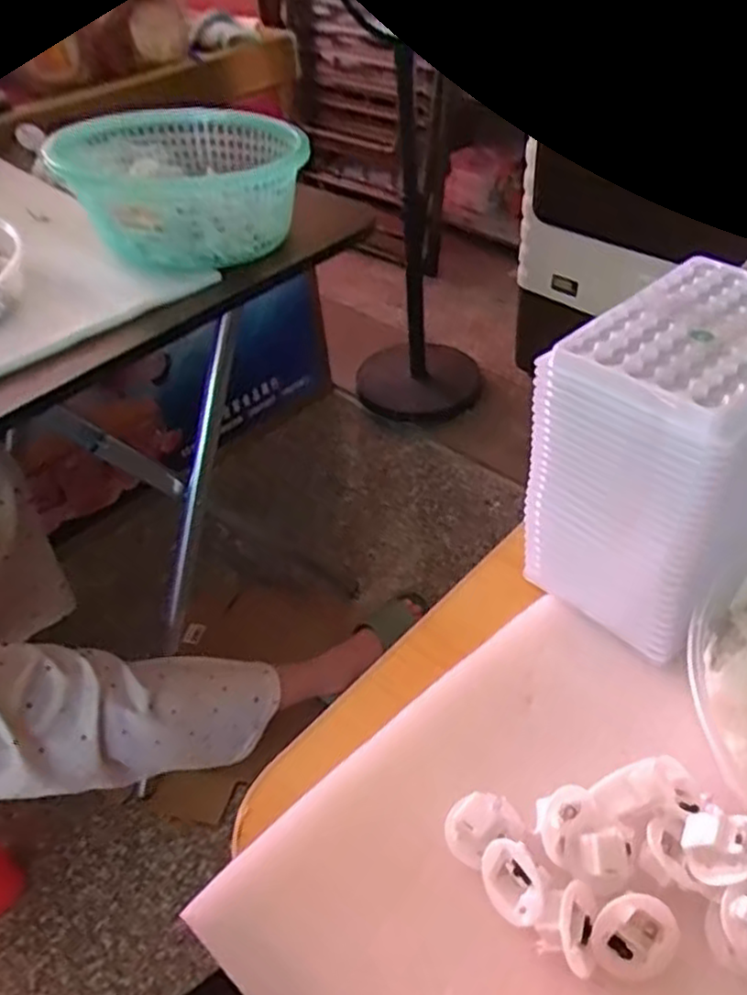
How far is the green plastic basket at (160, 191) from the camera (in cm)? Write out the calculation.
Edge pixels: (40, 154), (311, 154)
Physical size ≈ 27.8 cm
Apparent size = 311 - 40 = 271 px
Focal length ≈ 710 px
Distance from the camera = focal length * physical size / apparent size = 710 * 27.8 / 271 = 72.8 cm
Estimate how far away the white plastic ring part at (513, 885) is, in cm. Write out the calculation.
Edge pixels: (487, 846), (539, 921)
Physical size ≈ 3.6 cm
Apparent size = sqrt((539 - 487)^2 + (921 - 846)^2) = 91 px
Distance from the camera = focal length * physical size / apparent size = 710 * 3.6 / 91 = 28.1 cm
